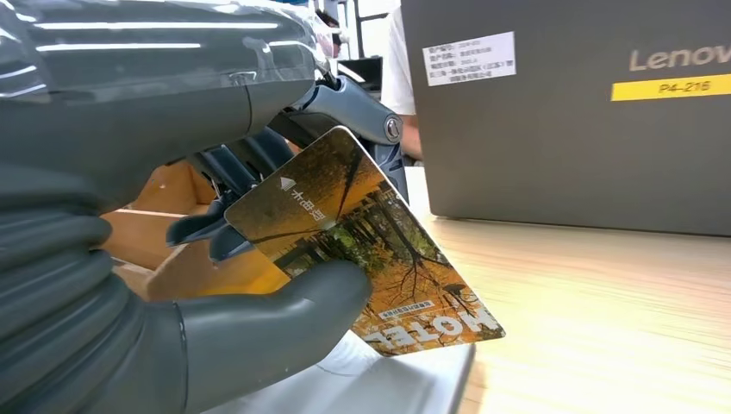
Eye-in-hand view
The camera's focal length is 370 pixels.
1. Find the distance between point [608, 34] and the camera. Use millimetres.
202 mm
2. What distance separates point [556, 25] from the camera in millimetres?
210 mm
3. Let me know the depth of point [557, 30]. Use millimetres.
211 mm
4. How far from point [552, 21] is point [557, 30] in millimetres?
6 mm
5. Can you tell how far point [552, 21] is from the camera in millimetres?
209 mm
